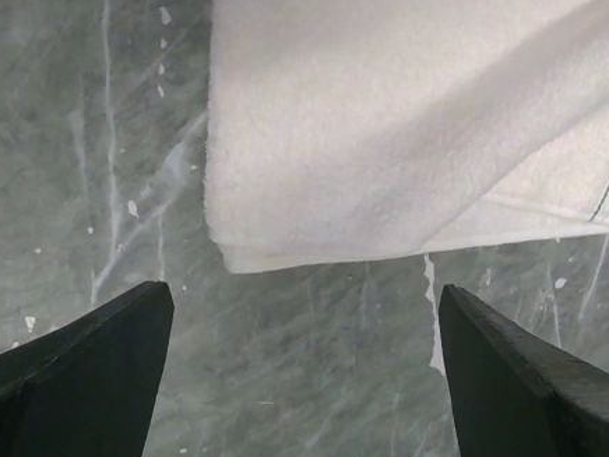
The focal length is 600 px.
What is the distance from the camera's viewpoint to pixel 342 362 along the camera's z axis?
325 mm

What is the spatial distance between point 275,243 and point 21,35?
0.429 ft

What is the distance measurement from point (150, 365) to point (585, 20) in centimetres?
26.4

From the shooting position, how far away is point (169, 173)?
0.880ft

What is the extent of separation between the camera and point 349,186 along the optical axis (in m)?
0.27

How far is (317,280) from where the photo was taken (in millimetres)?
305

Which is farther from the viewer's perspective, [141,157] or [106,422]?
[141,157]

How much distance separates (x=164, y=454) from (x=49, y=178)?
150 millimetres

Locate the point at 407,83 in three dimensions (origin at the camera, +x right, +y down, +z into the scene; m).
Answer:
(0.048, -0.067, 0.276)

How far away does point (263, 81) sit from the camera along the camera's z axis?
0.26 meters

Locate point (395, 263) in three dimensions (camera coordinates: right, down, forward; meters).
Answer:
(0.048, 0.018, 0.315)

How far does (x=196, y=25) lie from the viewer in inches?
10.00

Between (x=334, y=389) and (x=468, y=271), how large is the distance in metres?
0.10

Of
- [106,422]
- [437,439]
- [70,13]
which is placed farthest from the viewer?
[437,439]

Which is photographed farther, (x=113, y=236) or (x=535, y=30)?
(x=535, y=30)

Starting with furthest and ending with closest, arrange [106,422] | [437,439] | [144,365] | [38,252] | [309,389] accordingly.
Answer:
[437,439] → [309,389] → [38,252] → [144,365] → [106,422]

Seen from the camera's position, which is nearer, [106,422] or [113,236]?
[106,422]

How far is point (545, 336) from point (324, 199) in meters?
0.19

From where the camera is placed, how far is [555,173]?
1.040 feet

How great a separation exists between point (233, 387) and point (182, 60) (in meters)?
0.16

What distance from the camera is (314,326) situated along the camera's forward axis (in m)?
0.31

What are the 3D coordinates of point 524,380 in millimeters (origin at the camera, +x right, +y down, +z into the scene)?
(32, 22, 87)

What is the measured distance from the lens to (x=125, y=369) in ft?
0.39
